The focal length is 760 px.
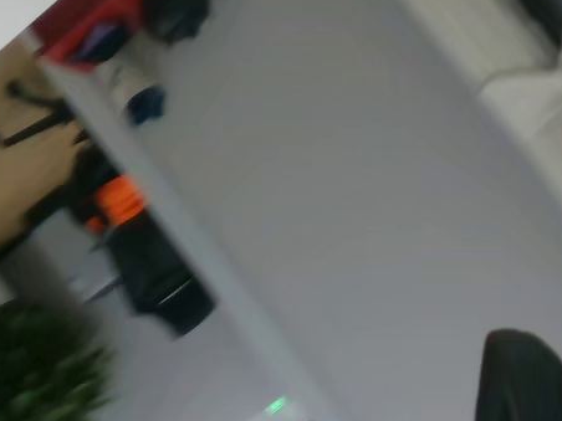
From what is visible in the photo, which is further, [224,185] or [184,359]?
[184,359]

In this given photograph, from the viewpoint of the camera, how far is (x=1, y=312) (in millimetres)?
3649

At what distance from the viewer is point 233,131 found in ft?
4.787

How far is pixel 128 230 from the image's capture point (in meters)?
3.314

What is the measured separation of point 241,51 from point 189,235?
0.370 m

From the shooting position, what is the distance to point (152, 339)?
3.827m

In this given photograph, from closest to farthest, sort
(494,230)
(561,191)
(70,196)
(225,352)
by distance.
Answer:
(561,191) → (494,230) → (70,196) → (225,352)

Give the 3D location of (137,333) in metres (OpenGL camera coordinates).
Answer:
(-0.725, -0.623, -3.839)

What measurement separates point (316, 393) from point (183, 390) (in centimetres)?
248.1

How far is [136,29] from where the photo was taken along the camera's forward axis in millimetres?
1456

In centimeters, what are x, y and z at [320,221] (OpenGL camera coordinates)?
(7.4, -2.1, -143.8)

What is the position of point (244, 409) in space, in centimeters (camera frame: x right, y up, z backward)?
(-18.2, -98.7, -377.1)

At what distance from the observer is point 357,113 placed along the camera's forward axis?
1409 millimetres

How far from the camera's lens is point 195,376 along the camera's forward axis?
3.801 metres

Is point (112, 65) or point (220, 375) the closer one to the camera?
point (112, 65)

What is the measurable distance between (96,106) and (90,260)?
2412 mm

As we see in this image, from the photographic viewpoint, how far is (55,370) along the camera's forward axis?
3.651m

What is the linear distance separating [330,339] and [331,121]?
0.416 m

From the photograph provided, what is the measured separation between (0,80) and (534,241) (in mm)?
1699

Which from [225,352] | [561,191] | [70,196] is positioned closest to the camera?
[561,191]

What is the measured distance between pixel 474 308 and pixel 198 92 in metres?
0.658

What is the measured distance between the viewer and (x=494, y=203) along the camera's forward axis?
1.377 m

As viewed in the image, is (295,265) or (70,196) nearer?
(295,265)
